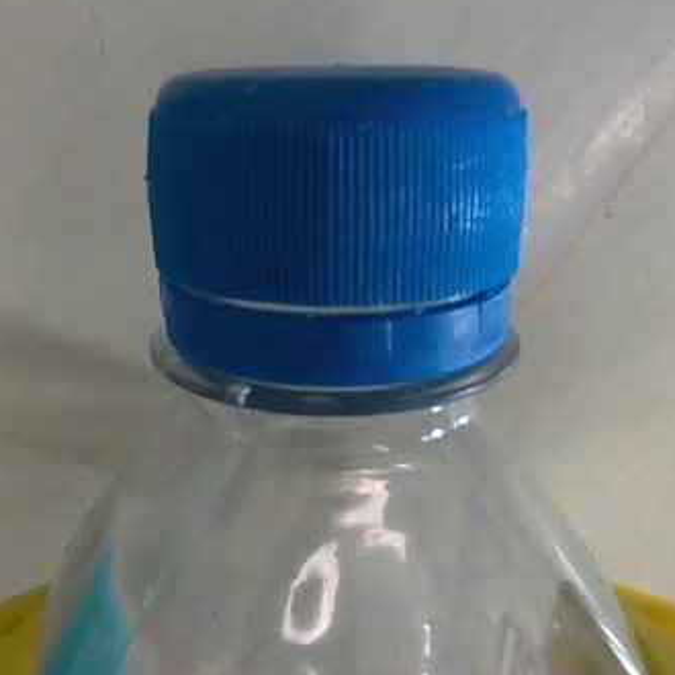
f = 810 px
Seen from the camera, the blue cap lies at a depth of 64 millimetres.
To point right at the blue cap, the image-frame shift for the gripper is up.
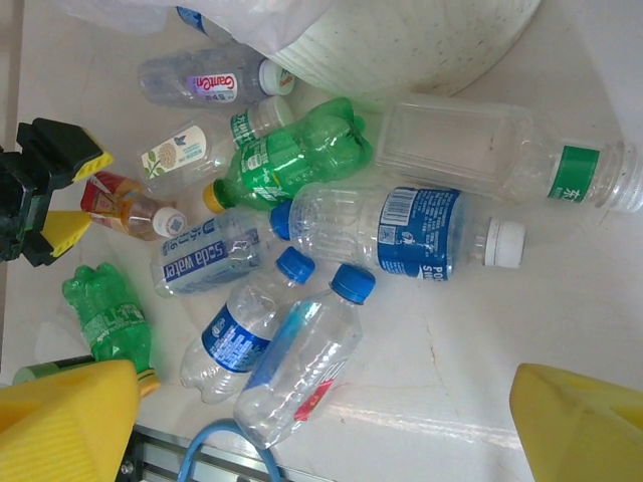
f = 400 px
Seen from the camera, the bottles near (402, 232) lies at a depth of 256 millimetres.
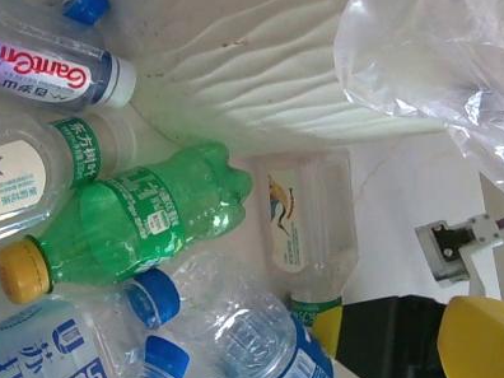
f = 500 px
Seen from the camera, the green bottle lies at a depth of 268 millimetres.
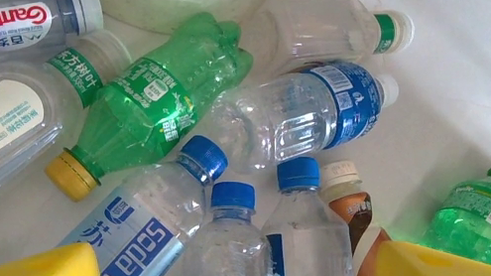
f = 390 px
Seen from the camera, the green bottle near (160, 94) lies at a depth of 238 millimetres.
